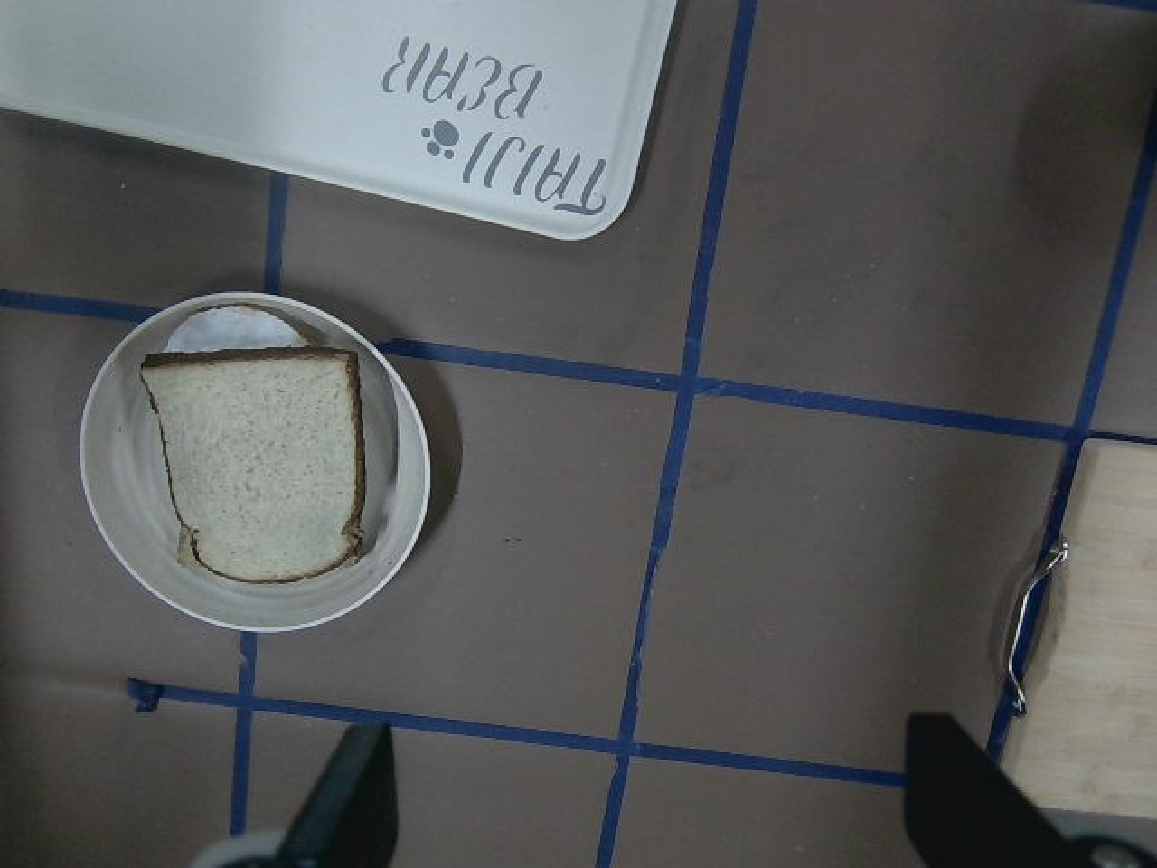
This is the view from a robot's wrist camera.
Query: in camera coordinates (x right, y up, z backward), what is the position of the bread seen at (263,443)? use centimeters.
Result: [-18.0, -0.6, -47.6]
